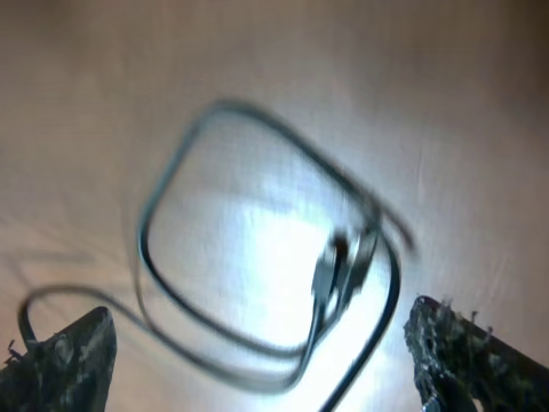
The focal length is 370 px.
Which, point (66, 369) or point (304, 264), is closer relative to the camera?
point (66, 369)

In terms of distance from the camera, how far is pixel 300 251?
0.196m

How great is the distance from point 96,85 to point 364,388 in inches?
9.06

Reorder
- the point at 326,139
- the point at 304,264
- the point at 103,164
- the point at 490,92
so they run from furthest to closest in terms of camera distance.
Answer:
the point at 103,164 > the point at 304,264 > the point at 326,139 > the point at 490,92

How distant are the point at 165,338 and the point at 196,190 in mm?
118

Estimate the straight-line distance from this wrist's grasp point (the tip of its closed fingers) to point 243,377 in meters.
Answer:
0.166

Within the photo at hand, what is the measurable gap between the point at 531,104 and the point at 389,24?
61 millimetres

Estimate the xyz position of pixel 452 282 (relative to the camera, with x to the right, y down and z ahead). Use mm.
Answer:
(80, 35, 173)

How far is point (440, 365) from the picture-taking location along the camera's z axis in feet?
0.271

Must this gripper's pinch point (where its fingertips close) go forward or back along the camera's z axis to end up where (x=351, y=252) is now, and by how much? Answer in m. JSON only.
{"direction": "forward", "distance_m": 0.091}

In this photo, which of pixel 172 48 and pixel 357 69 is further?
pixel 172 48

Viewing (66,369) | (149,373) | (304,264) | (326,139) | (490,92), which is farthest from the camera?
(149,373)

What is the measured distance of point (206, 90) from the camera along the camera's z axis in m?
0.185

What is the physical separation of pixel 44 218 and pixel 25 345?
0.505 ft

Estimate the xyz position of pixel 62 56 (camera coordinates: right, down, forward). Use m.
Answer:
(-0.126, -0.089, 0.211)

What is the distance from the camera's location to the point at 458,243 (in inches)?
6.55

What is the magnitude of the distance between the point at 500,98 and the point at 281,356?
173mm

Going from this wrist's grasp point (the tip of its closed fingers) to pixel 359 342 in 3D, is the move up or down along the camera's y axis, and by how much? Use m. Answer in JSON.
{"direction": "down", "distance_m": 0.039}

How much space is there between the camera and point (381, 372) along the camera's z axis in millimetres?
202

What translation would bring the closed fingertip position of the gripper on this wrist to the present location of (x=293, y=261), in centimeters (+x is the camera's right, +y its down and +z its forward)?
(1.6, -0.5, 10.5)

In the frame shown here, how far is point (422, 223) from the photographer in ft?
0.555

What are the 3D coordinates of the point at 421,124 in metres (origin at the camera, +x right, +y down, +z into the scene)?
(0.060, -0.034, 0.156)

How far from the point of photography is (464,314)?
0.576ft

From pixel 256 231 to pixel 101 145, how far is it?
0.111 metres

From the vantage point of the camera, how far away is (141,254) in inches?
9.41

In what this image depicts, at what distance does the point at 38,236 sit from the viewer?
10.80 inches

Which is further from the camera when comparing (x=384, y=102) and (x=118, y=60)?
(x=118, y=60)
